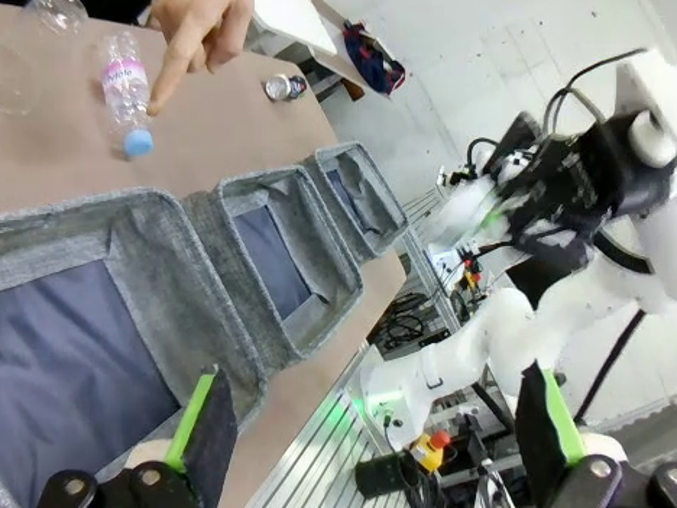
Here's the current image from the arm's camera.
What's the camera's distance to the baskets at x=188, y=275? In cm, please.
47.5
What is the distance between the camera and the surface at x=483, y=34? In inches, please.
138.7
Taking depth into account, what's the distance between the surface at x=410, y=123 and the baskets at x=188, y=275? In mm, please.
3621
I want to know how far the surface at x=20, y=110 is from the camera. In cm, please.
43.9
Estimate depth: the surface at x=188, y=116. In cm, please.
71.5
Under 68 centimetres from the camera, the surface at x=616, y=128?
yep
